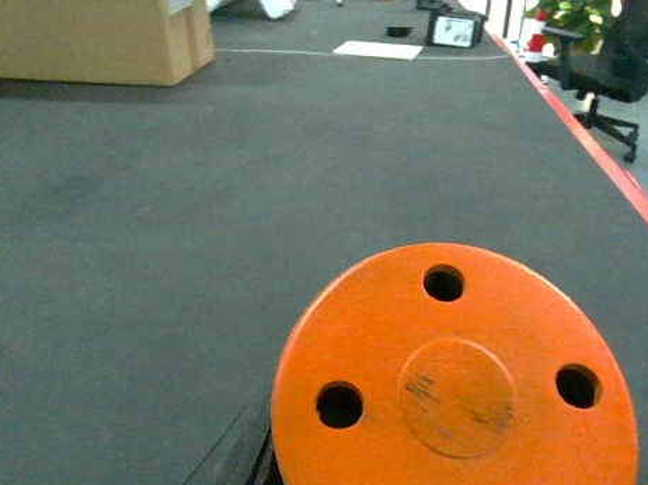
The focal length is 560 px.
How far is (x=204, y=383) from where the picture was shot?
44.1 cm

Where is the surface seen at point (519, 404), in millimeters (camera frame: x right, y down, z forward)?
(24, 20, 66)

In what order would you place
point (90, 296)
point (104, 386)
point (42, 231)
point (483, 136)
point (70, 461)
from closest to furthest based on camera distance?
point (70, 461)
point (104, 386)
point (90, 296)
point (42, 231)
point (483, 136)

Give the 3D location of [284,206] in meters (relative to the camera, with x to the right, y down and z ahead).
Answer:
(-0.050, -0.044, 0.715)

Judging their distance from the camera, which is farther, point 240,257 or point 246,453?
point 240,257

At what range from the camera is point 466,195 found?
750mm

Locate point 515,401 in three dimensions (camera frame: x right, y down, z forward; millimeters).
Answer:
(23, 19, 66)

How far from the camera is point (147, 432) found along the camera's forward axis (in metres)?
0.40

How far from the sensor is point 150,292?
1.800ft

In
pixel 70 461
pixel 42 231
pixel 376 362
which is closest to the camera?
pixel 376 362

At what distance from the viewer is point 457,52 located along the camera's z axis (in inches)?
57.73

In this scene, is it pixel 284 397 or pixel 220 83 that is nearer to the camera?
pixel 284 397

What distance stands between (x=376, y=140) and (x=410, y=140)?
5.5cm

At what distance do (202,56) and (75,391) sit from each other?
3.360 ft

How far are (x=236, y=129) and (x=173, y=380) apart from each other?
59.7 cm

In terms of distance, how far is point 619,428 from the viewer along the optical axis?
0.07 meters

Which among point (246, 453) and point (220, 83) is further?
point (220, 83)

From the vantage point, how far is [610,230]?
663mm

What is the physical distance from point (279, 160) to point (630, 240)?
485 mm

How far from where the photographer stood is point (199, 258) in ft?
1.98

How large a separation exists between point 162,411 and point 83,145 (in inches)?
24.05

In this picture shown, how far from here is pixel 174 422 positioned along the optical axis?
1.335 feet

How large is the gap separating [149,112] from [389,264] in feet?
3.39
